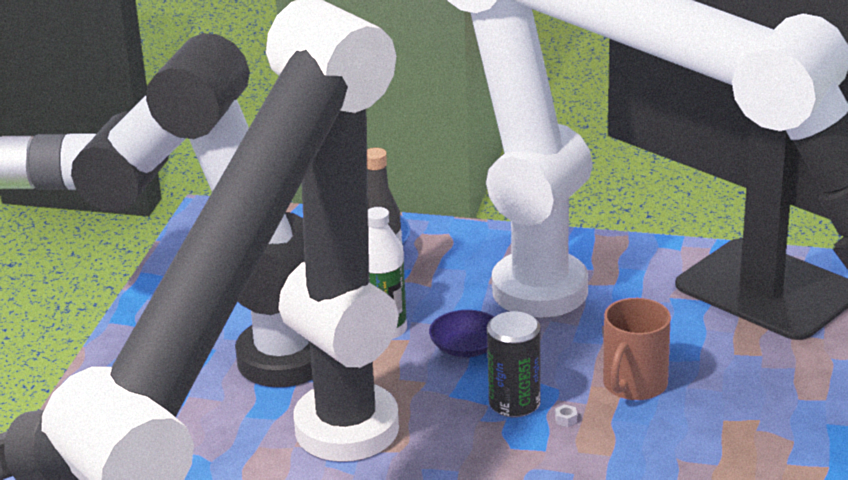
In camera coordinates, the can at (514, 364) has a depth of 2.16 metres.
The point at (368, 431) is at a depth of 2.13 metres.
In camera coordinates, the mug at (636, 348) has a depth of 2.19 metres.
